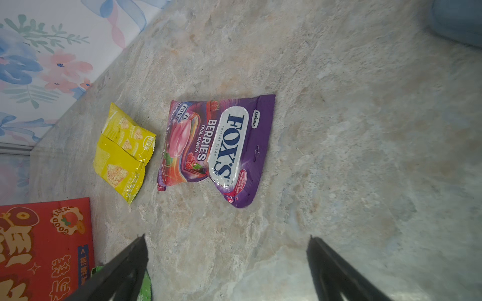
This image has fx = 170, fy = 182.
Q1. The gripper is over the yellow packet at <136, 140> and must go to the purple packet at <216, 133>. Which way across the image should it move, right or left?
[A] right
[B] left
A1. [A] right

Q2. If someone looks at a mirrored copy of this photo, which side, right or left, should they search for the yellow packet at <136, 140>?
[A] right
[B] left
A2. [A] right

Q3. If the camera moved only as far as the purple packet at <216, 133> is away, would it still fall short of the yellow packet at <136, 140>?
[A] yes
[B] no
A3. [A] yes

